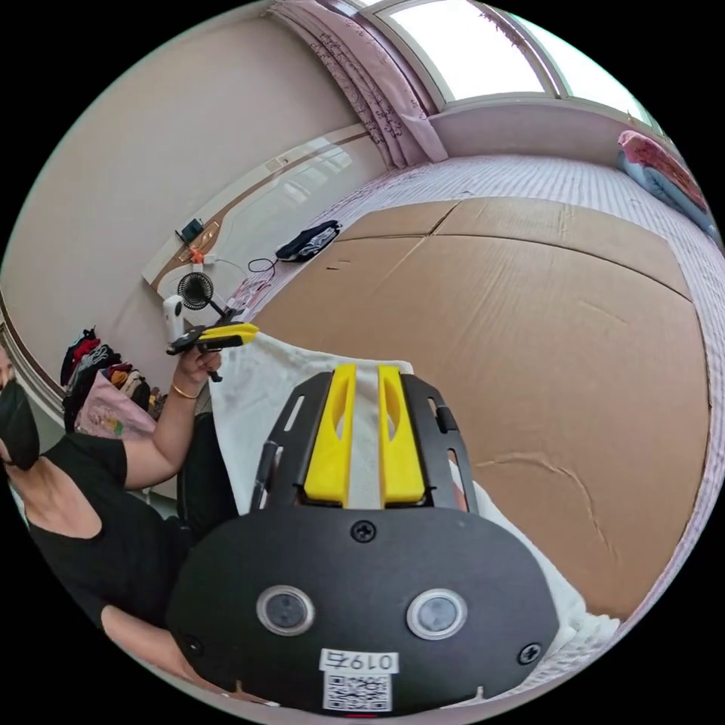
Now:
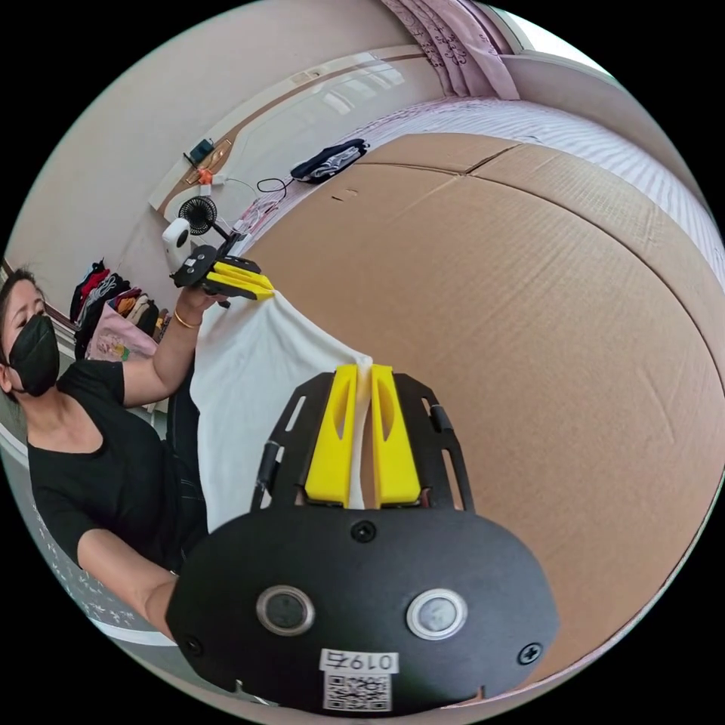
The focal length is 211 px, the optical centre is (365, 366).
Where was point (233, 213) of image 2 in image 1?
[225, 292]
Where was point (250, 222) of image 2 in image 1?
[243, 299]
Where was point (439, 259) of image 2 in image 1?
[430, 291]
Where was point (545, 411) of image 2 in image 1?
[530, 345]
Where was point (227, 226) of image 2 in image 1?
[223, 303]
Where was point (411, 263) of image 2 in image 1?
[413, 298]
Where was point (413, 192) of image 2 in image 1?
[395, 255]
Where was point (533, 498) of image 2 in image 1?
[552, 393]
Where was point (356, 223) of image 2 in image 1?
[358, 282]
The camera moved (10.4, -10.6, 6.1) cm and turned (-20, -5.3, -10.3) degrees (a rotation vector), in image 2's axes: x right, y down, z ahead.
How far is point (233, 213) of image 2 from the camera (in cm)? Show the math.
In image 1: (225, 292)
Lens distortion: too large to triangulate
Depth by eye ~ 99.8 cm
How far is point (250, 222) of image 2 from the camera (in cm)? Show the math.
In image 1: (243, 299)
Lens distortion: too large to triangulate
Depth by eye ~ 92.9 cm
